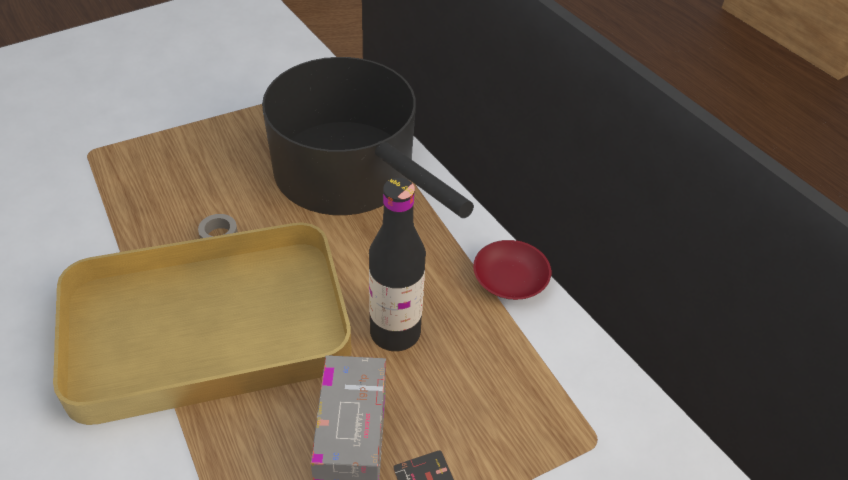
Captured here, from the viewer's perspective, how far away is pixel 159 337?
90.7 cm

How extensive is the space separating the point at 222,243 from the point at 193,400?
0.210m

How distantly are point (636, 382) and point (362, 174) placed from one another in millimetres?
417

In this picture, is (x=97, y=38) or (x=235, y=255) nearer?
(x=235, y=255)

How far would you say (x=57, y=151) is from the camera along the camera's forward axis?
3.671 ft

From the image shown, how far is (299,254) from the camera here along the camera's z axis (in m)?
1.001

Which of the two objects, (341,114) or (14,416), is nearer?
(14,416)

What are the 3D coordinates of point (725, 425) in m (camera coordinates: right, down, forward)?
(0.451, 0.278, 1.185)

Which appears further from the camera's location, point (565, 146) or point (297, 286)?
point (565, 146)

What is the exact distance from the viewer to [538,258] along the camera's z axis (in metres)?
0.998

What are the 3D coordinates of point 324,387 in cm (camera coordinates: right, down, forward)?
(-9.9, 14.7, 78.6)

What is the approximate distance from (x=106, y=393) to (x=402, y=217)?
38.2 centimetres

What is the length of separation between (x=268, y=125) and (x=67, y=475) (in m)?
0.463

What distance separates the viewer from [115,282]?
95.9 centimetres

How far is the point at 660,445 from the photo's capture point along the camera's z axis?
2.776ft

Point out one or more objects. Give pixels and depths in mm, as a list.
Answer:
- bottle (396, 271): 808 mm
- box (350, 419): 763 mm

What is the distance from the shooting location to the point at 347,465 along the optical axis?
0.732 m

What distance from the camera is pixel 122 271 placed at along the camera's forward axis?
963mm
